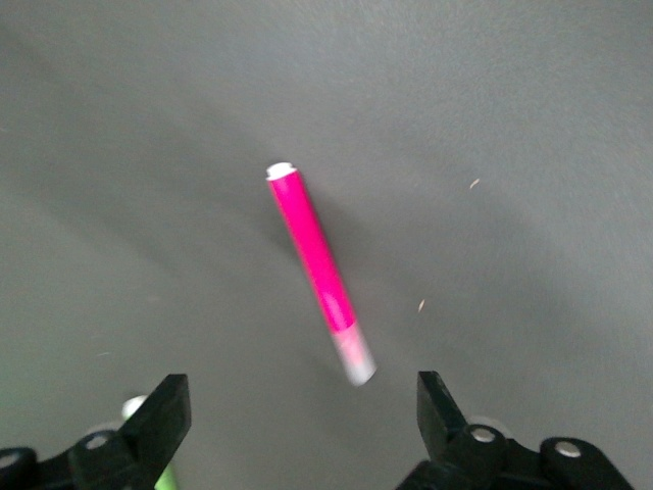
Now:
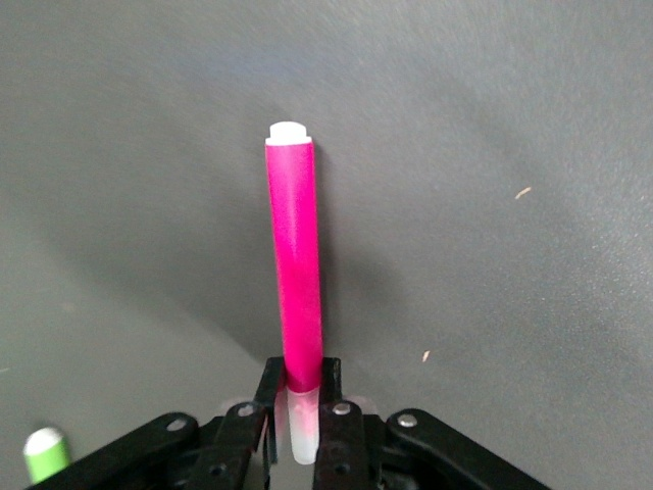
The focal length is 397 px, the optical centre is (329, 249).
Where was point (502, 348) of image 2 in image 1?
[474, 294]
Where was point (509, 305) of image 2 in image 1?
[475, 263]
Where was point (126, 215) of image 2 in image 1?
[196, 226]
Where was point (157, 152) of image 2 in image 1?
[217, 179]
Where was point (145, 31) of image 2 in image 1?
[205, 97]
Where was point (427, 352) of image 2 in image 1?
[422, 301]
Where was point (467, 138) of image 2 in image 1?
[432, 151]
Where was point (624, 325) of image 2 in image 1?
[555, 268]
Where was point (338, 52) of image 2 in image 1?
[340, 101]
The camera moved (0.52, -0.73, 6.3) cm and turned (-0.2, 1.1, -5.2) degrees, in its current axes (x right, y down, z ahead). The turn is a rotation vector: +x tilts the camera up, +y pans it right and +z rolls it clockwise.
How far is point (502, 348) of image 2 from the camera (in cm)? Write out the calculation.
In image 1: (474, 294)
Lens distortion: small
Without the rotation = (474, 294) rotated by (0.2, -1.1, 5.2) degrees = (461, 305)
Disparity in y = 305 - 348 = -43 px
Pixels from centre = 305 - 249 = 56 px
Depth = (focal length · move down - pixels from centre · move ahead) / disparity = (397 · (-0.73) - 56 · 6.3) / (-43) = (-289.81 - 352.8) / (-43) = -642.61 / (-43) = 14.9 cm
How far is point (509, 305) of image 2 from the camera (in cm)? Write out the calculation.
In image 1: (475, 263)
Lens distortion: small
Without the rotation = (475, 263) rotated by (0.2, -1.1, 5.2) degrees = (465, 274)
Disparity in x = 465 - 509 = -44 px
Pixels from centre = 465 - 329 = 136 px
Depth = (focal length · move right - pixels from centre · move ahead) / disparity = (397 · 0.52 - 136 · 6.3) / (-44) = (206.44 - 856.8) / (-44) = -650.36 / (-44) = 14.8 cm
